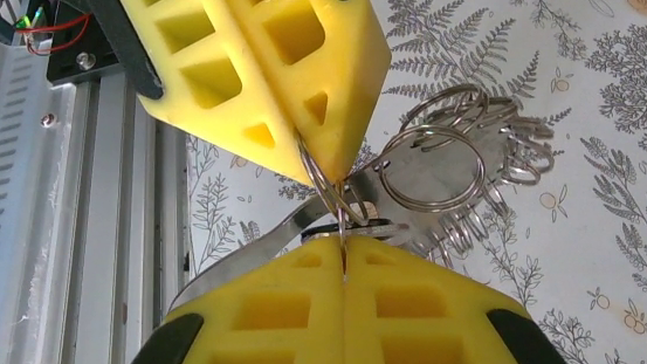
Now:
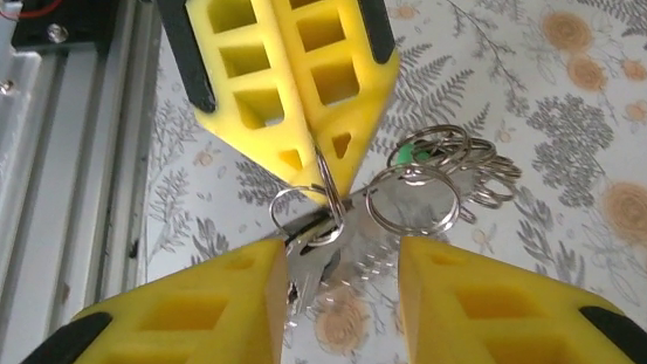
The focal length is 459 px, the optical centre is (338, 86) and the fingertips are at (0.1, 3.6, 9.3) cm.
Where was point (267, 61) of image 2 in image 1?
[210, 24]
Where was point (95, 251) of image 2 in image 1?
[147, 266]
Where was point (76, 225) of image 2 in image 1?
[127, 242]
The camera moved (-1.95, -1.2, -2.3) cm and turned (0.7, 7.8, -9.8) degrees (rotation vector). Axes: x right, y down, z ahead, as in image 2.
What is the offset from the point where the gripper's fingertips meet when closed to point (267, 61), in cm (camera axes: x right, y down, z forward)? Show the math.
Match in image 1: (210, 24)
Lens distortion: small
Without the rotation = (210, 24) rotated by (-0.7, -7.8, 9.8) degrees = (153, 0)
Shift in x = 153 − 267 = -114 px
Pixels from centre = 153 − 338 = -185 px
Depth = (focal length × move right − pixels from centre × move ahead) ÷ shift = (459 × (-1.95) − (-185) × (-2.3)) ÷ (-114) = (-895.05 − 425.5) ÷ (-114) = -1320.55 ÷ (-114) = 11.6 cm
Right of the camera = (x − centre x) × depth ÷ focal length = (267 − 338) × 11.6 ÷ 459 = -1.8 cm
Down from the camera = (y − centre y) × depth ÷ focal length = (61 − 86) × 11.6 ÷ 459 = -0.6 cm
From the fingertips = (right, down, depth) − fingertips = (-1.8, -0.6, 11.6) − (0.1, 3.6, 9.3) = (-1.9, -4.2, 2.3) cm
Between the fingers? no
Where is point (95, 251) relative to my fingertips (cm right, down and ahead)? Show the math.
Match in image 1: (147, 266)
Lens distortion: small
Without the rotation = (147, 266) rotated by (-0.7, -7.8, 9.8) degrees = (36, 243)
Shift in x = 36 − 95 = -59 px
Pixels from centre = 36 − 338 = -302 px
Depth = (focal length × move right − pixels from centre × move ahead) ÷ shift = (459 × (-1.95) − (-302) × (-2.3)) ÷ (-59) = (-895.05 − 694.6) ÷ (-59) = -1589.65 ÷ (-59) = 26.9 cm
Right of the camera ≈ -14.4 cm
Down from the camera ≈ 9.8 cm
From the fingertips = (right, down, depth) − fingertips = (-14.4, 9.8, 26.9) − (0.1, 3.6, 9.3) = (-14.5, 6.2, 17.6) cm
Between the fingers? no
